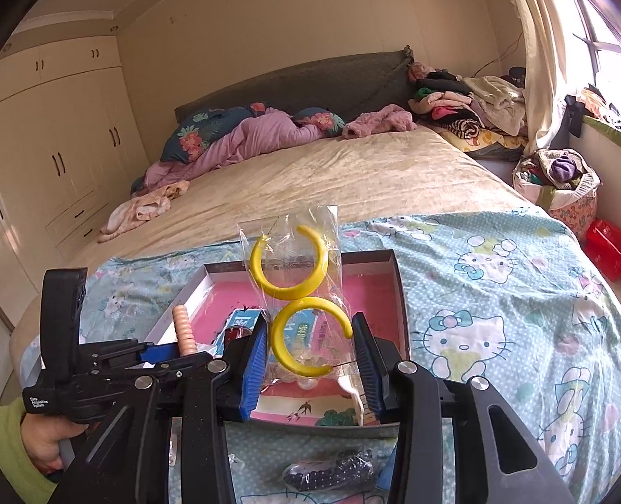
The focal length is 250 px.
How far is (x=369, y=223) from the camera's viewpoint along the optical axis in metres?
0.446

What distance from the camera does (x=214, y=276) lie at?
0.398m

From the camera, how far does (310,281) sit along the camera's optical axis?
0.343 ft

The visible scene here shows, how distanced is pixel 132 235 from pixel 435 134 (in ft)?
4.805

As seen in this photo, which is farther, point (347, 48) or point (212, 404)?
point (347, 48)

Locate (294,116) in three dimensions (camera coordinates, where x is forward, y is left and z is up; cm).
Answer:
(143.4, 10.3, 86.8)

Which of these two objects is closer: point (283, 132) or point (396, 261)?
point (396, 261)

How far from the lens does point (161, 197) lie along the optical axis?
3.439 feet

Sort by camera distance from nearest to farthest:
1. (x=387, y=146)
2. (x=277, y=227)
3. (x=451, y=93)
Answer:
(x=277, y=227)
(x=387, y=146)
(x=451, y=93)

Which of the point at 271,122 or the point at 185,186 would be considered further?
the point at 271,122

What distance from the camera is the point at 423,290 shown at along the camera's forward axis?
28.7 cm

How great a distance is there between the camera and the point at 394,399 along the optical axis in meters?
0.065

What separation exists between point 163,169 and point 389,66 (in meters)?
1.779

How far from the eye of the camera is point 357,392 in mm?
177

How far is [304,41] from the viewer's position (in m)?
1.604

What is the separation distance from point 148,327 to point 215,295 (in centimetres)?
13.4

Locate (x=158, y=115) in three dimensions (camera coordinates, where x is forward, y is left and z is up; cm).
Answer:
(208.8, 166.6, 151.0)

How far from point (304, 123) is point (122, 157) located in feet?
6.937

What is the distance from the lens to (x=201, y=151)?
4.377ft

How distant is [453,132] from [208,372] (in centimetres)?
161.6

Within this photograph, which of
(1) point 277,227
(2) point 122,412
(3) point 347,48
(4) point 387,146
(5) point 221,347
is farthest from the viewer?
(3) point 347,48

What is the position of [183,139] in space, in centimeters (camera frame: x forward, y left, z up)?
(123.4, 74.7, 66.4)

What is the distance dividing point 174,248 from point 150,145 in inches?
103.72
